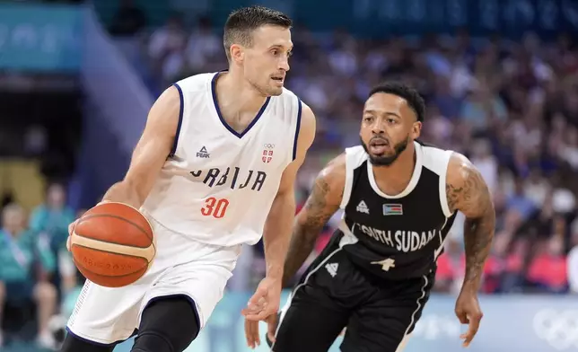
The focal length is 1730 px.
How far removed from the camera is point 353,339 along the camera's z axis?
32.2ft

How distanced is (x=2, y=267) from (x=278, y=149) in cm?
969

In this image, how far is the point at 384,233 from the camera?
31.8 feet

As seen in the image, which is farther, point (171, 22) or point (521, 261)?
point (171, 22)

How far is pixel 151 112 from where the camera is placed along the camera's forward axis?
8.15 m

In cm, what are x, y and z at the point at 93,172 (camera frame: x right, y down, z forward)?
(-268, -4, 2380)

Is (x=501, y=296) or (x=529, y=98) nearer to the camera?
(x=501, y=296)

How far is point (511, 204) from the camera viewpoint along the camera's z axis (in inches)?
875

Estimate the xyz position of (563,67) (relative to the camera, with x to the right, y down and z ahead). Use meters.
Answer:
(4.61, -1.82, 29.09)

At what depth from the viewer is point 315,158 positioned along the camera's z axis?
76.2 feet

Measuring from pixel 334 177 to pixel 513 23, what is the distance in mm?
22040

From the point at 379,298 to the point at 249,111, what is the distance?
1.81m

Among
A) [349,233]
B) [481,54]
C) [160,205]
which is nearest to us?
[160,205]

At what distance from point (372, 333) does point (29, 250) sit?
8.82 m

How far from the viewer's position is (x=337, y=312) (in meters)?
9.93

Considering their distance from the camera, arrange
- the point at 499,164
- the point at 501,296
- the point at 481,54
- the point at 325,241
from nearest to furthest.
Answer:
1. the point at 501,296
2. the point at 325,241
3. the point at 499,164
4. the point at 481,54

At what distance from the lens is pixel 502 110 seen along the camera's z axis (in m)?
26.7

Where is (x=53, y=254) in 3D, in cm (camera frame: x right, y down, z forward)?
(-247, 82, 1817)

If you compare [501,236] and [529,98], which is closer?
[501,236]

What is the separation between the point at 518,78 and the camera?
27.9m

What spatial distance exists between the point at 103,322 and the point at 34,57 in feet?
59.8

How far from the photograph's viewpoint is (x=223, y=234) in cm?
852

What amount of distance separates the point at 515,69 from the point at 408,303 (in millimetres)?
18793
